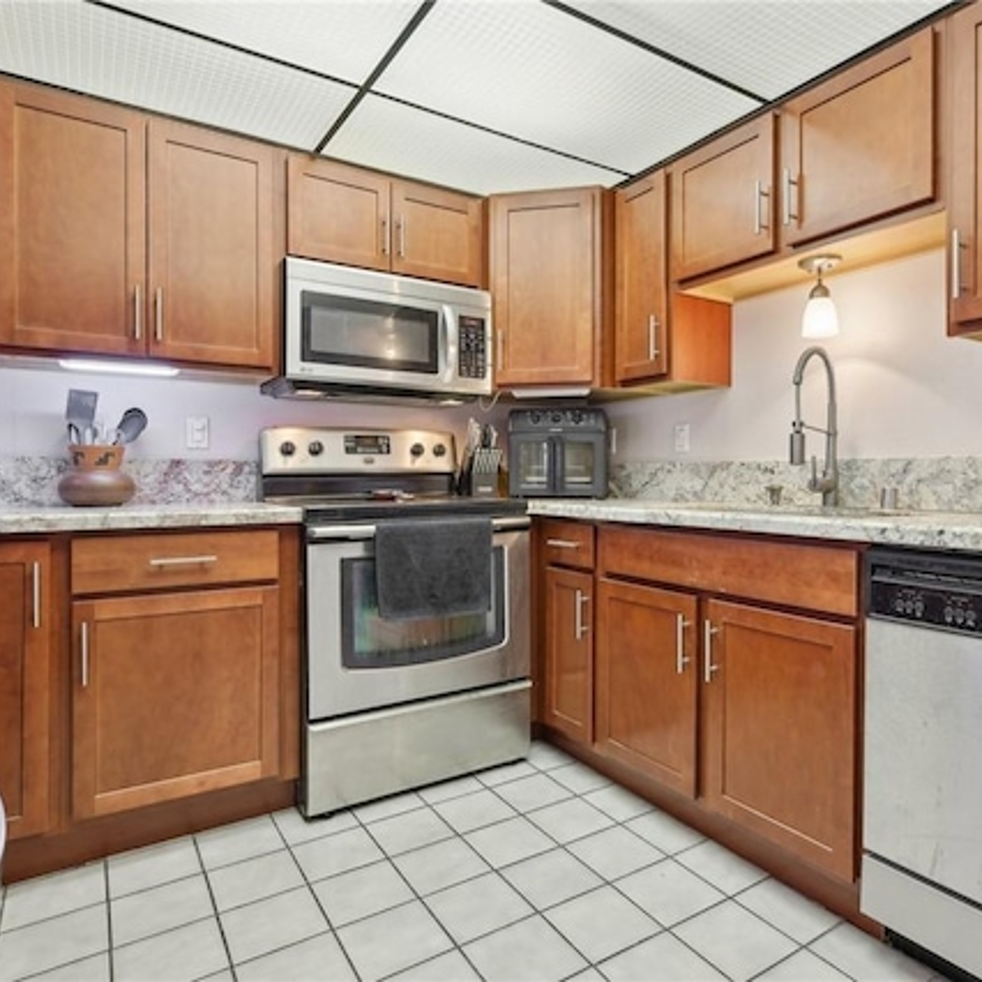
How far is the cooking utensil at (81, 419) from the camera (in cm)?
216.8
